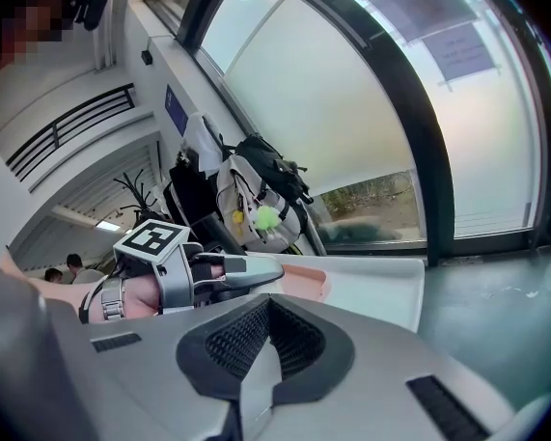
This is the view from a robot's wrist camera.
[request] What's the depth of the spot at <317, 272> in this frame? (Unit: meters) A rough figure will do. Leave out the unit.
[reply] 0.21
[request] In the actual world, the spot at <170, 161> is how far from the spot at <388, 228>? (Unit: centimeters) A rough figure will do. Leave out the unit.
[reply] 274
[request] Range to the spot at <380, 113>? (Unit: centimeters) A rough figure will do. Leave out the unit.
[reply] 54
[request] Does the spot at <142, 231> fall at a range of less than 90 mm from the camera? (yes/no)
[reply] No.
